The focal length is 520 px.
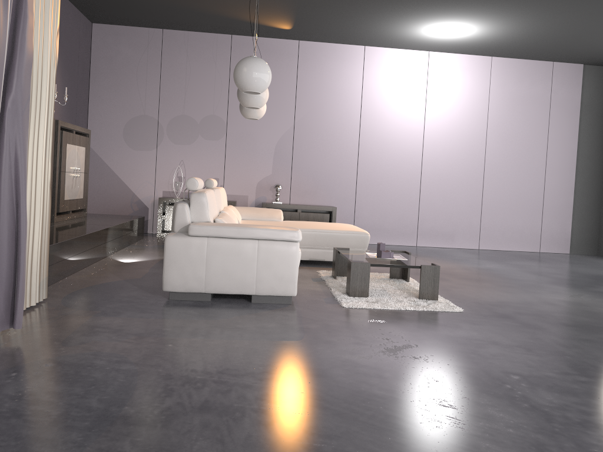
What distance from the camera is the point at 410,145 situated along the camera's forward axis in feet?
26.2

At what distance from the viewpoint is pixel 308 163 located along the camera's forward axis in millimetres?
7867

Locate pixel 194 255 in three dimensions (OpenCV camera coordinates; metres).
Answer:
(-0.73, 0.38, 3.57)

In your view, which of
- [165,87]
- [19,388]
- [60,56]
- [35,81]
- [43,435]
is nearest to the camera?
[43,435]

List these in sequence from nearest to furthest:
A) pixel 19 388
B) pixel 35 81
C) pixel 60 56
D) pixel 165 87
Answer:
1. pixel 19 388
2. pixel 35 81
3. pixel 60 56
4. pixel 165 87

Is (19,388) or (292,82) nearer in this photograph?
(19,388)

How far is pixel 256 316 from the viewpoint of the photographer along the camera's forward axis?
328 cm

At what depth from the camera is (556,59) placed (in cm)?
799

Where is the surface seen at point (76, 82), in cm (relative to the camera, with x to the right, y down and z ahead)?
(-303, -159, 702)

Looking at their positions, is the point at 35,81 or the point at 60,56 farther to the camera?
the point at 60,56

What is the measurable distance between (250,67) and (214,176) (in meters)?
3.87

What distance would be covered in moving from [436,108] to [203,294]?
18.3 feet

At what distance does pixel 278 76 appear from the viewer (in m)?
7.79

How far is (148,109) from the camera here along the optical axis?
7.63 metres

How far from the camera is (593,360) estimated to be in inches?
110

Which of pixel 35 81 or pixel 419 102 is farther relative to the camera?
pixel 419 102

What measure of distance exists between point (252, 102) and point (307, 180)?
3.06 metres

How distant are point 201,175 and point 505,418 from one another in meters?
6.28

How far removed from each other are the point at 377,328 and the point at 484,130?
18.9 feet

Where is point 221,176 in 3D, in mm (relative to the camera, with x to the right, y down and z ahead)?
(-1187, -357, 7757)

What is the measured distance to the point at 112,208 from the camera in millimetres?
7629

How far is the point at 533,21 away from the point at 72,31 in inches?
229

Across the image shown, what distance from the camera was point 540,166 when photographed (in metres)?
8.19
